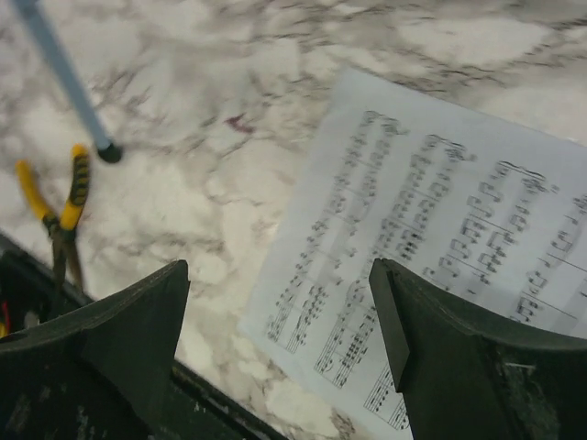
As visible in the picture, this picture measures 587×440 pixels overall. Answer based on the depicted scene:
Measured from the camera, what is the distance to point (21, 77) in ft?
1.313

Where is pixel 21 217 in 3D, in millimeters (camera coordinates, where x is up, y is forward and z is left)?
(6, 416, 322)

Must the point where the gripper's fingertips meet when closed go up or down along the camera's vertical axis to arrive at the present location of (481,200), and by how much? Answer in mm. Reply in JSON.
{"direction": "up", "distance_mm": 32}

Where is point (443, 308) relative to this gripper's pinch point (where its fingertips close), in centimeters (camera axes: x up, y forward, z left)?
(-0.2, -5.8, -4.3)

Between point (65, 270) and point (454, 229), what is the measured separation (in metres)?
0.382

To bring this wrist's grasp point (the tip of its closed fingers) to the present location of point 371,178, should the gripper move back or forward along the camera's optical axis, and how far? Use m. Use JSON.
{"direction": "forward", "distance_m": 0.079}

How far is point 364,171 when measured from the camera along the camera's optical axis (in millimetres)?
230

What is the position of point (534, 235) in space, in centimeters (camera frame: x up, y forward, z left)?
(-0.7, 19.0, -12.7)

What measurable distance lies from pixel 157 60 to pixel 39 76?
0.178 m

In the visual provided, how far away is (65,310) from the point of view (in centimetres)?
38.1

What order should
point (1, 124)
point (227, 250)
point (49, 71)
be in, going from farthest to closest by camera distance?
point (1, 124), point (49, 71), point (227, 250)

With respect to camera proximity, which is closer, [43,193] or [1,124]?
[43,193]

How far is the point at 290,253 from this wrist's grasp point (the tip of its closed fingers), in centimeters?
10.8

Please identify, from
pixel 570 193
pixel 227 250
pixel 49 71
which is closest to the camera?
pixel 570 193

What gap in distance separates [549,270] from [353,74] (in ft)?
0.527

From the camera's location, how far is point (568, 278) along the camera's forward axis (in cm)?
18.5

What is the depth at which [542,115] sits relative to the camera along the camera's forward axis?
186 millimetres

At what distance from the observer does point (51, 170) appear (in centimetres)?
38.3

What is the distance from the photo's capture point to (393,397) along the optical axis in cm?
22.9

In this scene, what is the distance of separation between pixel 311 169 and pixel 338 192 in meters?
0.026

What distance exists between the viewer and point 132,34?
12.51 inches

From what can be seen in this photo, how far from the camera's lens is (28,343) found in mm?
70

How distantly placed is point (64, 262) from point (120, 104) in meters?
0.177

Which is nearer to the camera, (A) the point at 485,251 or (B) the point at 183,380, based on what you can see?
(A) the point at 485,251

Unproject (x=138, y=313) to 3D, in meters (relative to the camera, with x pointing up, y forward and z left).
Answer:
(-0.026, 0.101, 0.045)

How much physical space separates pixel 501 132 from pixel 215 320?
24.0cm

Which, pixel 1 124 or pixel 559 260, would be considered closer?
pixel 559 260
